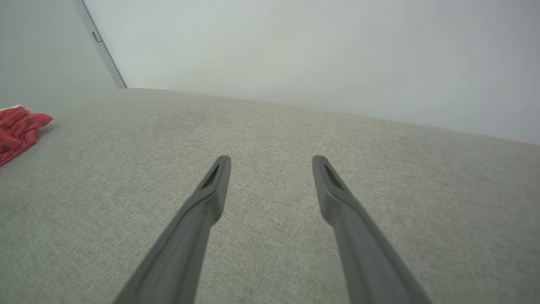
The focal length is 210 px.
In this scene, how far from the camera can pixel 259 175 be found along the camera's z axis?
0.698ft

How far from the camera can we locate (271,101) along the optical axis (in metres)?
0.567

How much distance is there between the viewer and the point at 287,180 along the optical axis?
0.203 m

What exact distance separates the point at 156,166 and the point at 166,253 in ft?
0.663

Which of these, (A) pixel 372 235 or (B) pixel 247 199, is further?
(B) pixel 247 199

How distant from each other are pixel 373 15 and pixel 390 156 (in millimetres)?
296

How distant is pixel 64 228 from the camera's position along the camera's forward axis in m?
0.180

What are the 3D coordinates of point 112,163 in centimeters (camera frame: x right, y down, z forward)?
(-19.1, 1.7, 24.8)

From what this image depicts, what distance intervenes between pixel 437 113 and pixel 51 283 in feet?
1.978

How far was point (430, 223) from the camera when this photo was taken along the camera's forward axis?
6.16 inches

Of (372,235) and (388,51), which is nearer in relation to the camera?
(372,235)

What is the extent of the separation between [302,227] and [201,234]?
10.8 centimetres

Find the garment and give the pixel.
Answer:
(19,128)

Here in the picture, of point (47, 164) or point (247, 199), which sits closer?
point (247, 199)

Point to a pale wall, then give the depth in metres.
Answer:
(316, 51), 0.446 metres

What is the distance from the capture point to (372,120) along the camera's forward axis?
30.9cm

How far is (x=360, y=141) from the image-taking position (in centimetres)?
25.2

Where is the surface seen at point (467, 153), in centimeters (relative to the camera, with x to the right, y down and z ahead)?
(22.5, 0.5, 22.4)

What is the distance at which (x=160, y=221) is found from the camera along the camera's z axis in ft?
0.580
